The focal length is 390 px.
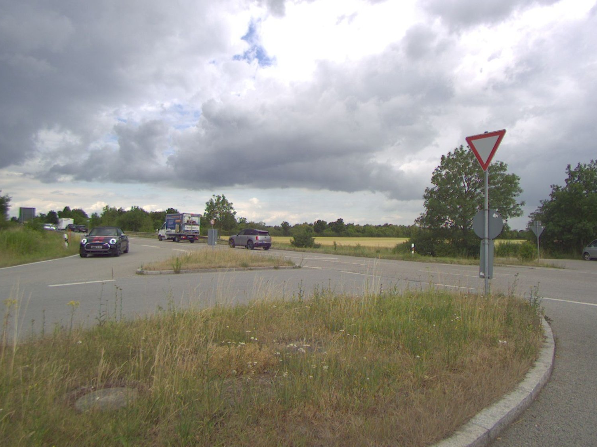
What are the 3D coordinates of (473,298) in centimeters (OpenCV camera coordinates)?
(329, 135, 750)

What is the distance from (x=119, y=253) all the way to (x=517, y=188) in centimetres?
2816

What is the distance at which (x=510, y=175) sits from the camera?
30.4 metres

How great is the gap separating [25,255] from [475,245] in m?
29.0

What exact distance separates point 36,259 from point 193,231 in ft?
86.0

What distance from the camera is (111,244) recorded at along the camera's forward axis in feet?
60.9

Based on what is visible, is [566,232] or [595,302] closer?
[595,302]

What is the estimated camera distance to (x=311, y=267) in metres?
14.0

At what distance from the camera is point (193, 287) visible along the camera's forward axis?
29.5 ft

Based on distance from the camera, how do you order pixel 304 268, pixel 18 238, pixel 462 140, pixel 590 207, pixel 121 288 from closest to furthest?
pixel 462 140 < pixel 121 288 < pixel 304 268 < pixel 18 238 < pixel 590 207

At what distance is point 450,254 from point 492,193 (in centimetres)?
735

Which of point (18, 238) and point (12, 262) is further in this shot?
point (18, 238)

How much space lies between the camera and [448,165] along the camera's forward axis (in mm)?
31846

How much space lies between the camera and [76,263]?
13.9 meters

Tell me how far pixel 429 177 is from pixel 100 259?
25156 millimetres

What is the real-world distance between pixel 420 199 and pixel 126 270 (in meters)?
24.1

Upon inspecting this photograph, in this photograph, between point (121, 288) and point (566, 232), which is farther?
point (566, 232)

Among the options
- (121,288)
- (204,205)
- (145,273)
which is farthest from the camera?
(204,205)

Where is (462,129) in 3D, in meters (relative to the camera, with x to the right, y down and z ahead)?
(3.33, -1.83, 8.05)

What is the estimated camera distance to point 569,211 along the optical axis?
39.3 meters

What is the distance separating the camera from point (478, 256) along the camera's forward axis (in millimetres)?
27943

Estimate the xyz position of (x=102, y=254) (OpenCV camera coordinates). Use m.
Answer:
(-9.15, 1.41, 17.80)

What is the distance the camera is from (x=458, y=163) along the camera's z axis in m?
29.8
